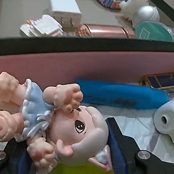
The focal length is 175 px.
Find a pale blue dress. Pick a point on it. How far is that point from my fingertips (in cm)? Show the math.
Where the fingertips would meet: at (69, 122), depth: about 13.1 cm
Pale blue dress: at (46, 120), depth: about 8.7 cm
Forward = object depth - fingertip depth = 8.7 - 13.1 = -4.4 cm
Right of the fingertips: about -1.2 cm
Down from the fingertips: about -1.3 cm
Total distance = sqrt(forward^2 + right^2 + down^2) = sqrt((-4.4)^2 + (-1.2)^2 + (-1.3)^2) = 4.7 cm
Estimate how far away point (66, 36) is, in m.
0.118
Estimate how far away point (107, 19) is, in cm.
26.6
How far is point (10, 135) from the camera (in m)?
0.073
